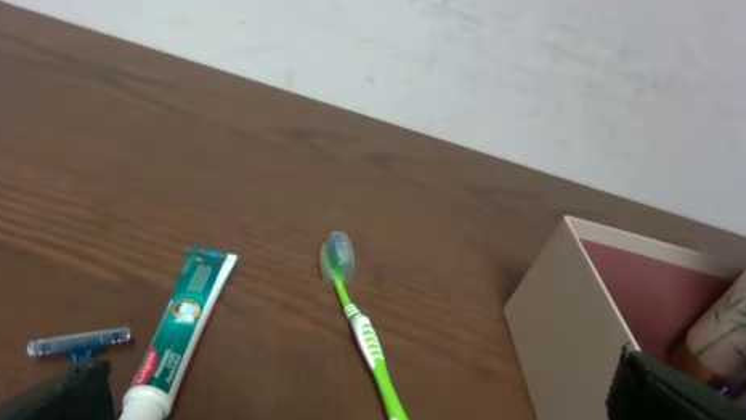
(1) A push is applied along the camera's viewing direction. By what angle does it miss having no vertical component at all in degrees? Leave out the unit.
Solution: 32
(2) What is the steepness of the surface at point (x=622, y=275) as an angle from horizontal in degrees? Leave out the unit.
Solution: 89
